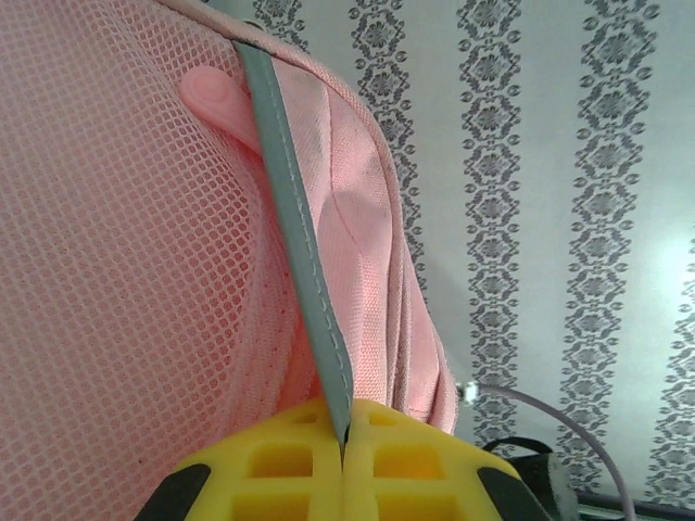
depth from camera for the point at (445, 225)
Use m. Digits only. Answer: 0.620
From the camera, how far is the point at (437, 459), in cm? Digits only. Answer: 6.8
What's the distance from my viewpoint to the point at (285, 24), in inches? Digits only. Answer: 22.7
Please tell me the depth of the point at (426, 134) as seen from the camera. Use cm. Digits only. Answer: 57.6
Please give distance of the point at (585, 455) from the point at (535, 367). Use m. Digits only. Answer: 0.197
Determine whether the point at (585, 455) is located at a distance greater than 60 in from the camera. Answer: no
